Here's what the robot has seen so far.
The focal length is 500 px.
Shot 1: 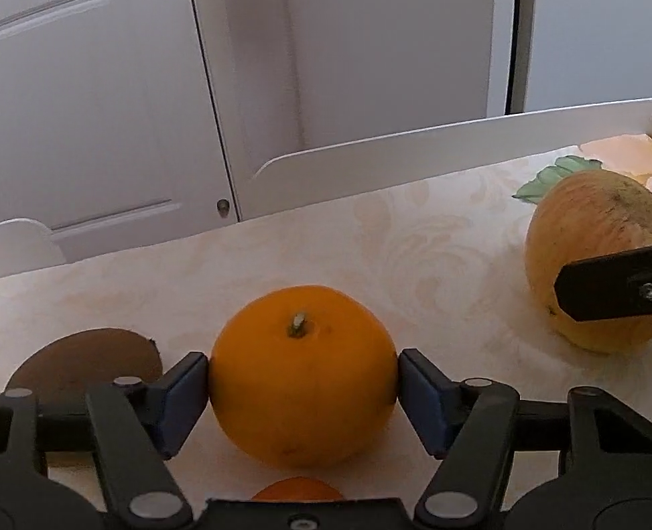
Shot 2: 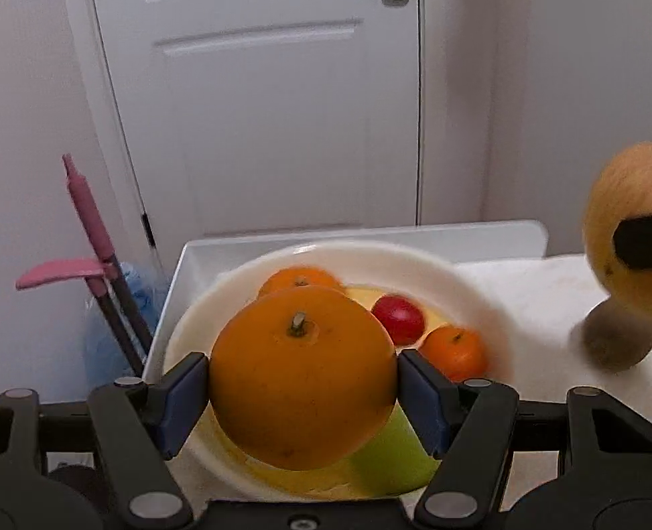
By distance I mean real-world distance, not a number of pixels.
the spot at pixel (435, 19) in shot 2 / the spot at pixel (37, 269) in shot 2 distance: 100 cm
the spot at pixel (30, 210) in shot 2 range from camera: 86 cm
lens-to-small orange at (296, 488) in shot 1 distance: 13 cm
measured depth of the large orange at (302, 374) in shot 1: 13 cm
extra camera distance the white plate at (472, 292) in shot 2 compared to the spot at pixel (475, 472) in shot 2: 24 cm
